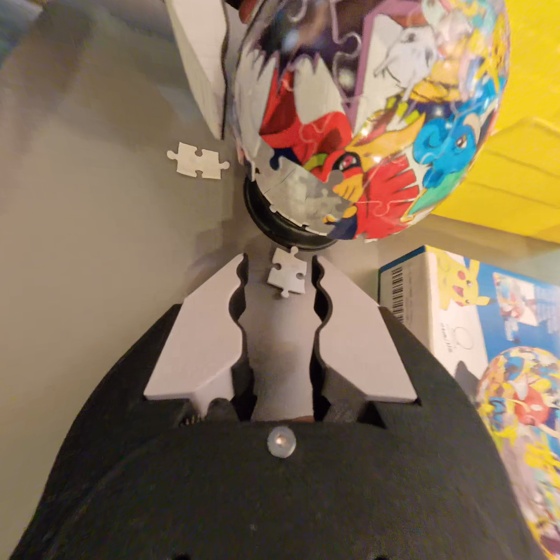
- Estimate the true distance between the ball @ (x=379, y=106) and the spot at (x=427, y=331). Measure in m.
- 0.119 meters
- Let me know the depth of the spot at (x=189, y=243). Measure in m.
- 0.157 meters
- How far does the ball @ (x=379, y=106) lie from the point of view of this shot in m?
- 0.074 meters
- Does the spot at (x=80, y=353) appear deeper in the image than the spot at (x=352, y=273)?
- No
